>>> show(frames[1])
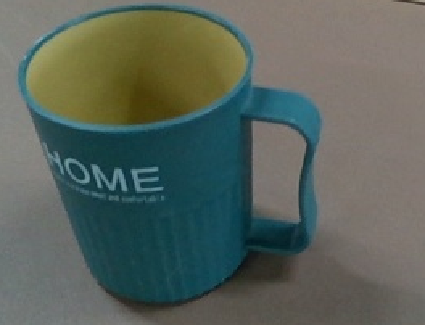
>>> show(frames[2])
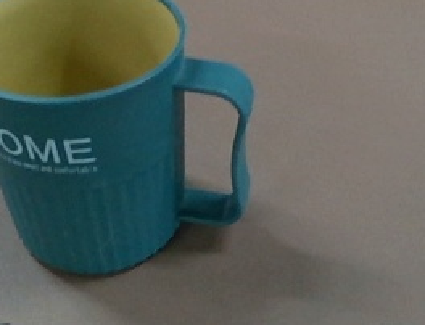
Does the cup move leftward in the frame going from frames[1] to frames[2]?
yes

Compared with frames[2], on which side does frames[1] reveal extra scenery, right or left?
left

